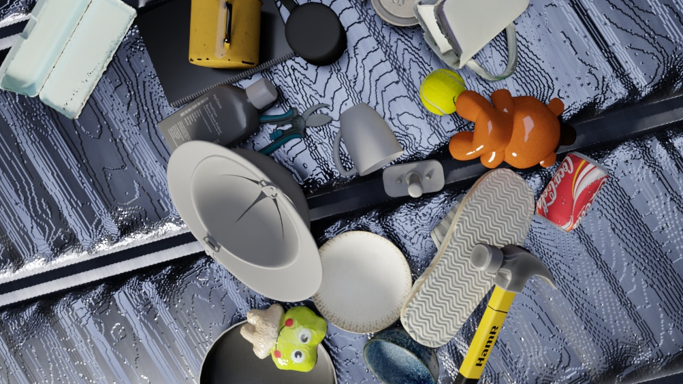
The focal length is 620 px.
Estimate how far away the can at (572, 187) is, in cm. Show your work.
Opposite edges: (592, 159), (552, 223)
Real size ≈ 10.6 cm
Size in pixels = √((592 - 552)² + (223 - 159)²) = 75 px
Distance = focal length × real size / size in pixels = 620 × 10.6 / 75 = 87.6 cm
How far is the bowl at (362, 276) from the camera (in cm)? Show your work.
Opposite edges: (362, 230), (362, 334)
Real size ≈ 14.9 cm
Size in pixels = 334 - 230 = 104 px
Distance = focal length × real size / size in pixels = 620 × 14.9 / 104 = 88.8 cm
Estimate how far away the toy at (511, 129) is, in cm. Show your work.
Opposite edges: (458, 114), (575, 134)
Real size ≈ 16.5 cm
Size in pixels = √((575 - 458)² + (134 - 114)²) = 119 px
Distance = focal length × real size / size in pixels = 620 × 16.5 / 119 = 86.0 cm
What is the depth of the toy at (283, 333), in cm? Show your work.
Opposite edges: (240, 332), (326, 332)
Real size ≈ 12.1 cm
Size in pixels = 326 - 240 = 86 px
Distance = focal length × real size / size in pixels = 620 × 12.1 / 86 = 87.2 cm
